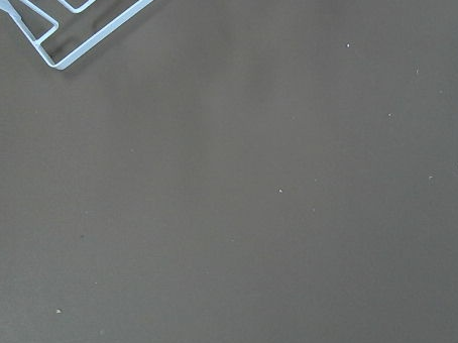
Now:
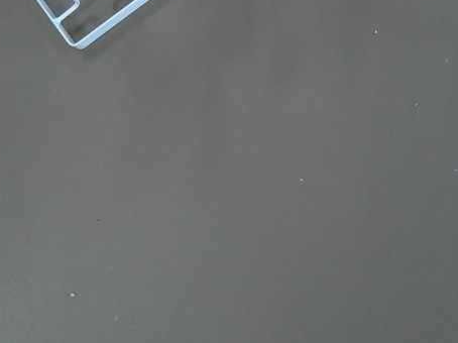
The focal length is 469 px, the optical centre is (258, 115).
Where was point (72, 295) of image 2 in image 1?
[58, 311]
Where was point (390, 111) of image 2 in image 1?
[364, 122]
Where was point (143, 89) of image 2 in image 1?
[123, 107]
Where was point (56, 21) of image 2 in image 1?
[36, 43]
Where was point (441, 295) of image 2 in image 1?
[419, 299]
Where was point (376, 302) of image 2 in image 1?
[356, 308]
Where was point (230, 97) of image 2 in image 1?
[208, 112]
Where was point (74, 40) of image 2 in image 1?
[54, 61]
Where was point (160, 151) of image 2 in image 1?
[141, 167]
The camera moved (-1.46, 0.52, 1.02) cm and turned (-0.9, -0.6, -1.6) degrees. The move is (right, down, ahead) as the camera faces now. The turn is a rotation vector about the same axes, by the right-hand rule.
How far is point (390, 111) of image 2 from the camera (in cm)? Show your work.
In image 1: (364, 122)
Lens distortion: small
Without the rotation = (364, 122) rotated by (0.9, 0.6, 1.6) degrees = (369, 118)
Disparity in x = 369 - 390 = -21 px
Pixels from centre = 369 - 258 = 111 px
Depth = (focal length * move right - pixels from centre * move ahead) / disparity = (469 * (-1.46) - 111 * 1.02) / (-21) = (-684.74 - 113.22) / (-21) = -797.96 / (-21) = 38.0 cm
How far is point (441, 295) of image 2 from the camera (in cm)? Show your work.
In image 1: (419, 299)
Lens distortion: small
Without the rotation = (419, 299) rotated by (0.9, 0.6, 1.6) degrees = (418, 296)
Disparity in x = 418 - 441 = -23 px
Pixels from centre = 418 - 258 = 160 px
Depth = (focal length * move right - pixels from centre * move ahead) / disparity = (469 * (-1.46) - 160 * 1.02) / (-23) = (-684.74 - 163.2) / (-23) = -847.94 / (-23) = 36.9 cm
